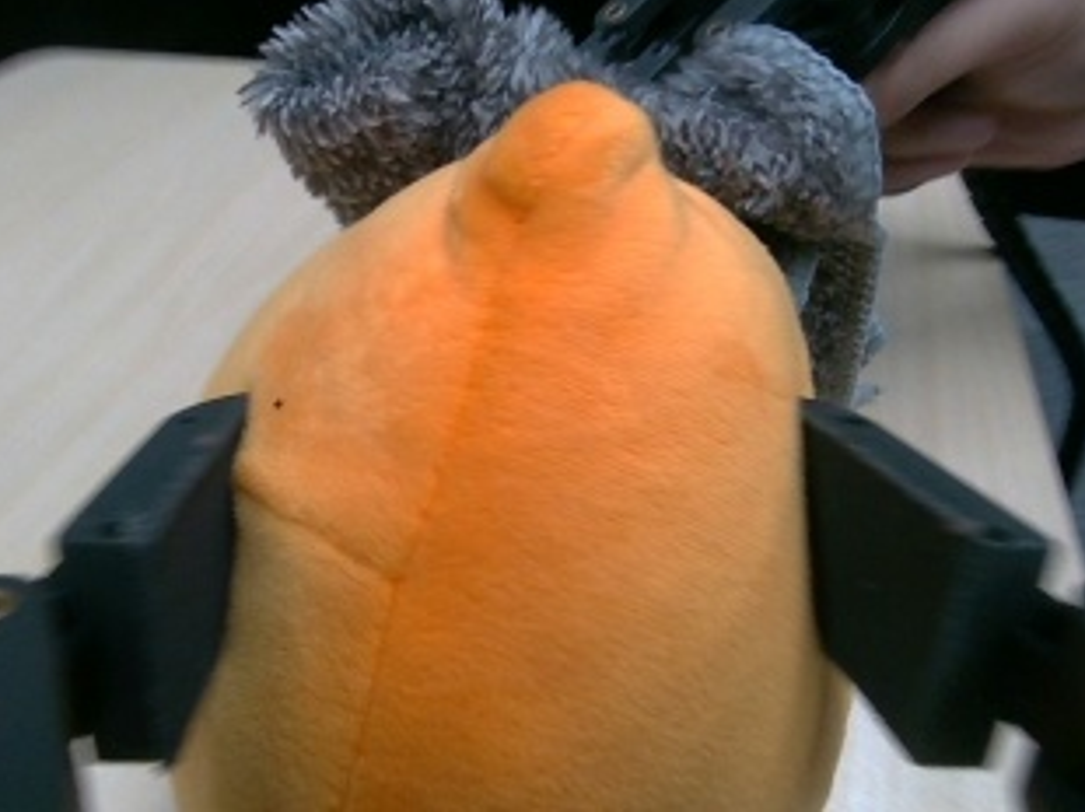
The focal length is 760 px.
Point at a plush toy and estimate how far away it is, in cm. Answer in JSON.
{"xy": [523, 498], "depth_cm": 7.5}
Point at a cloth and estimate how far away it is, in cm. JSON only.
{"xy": [680, 92], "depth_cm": 13.4}
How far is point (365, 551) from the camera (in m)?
0.076
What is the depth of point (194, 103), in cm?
45.2
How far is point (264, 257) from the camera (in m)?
0.316
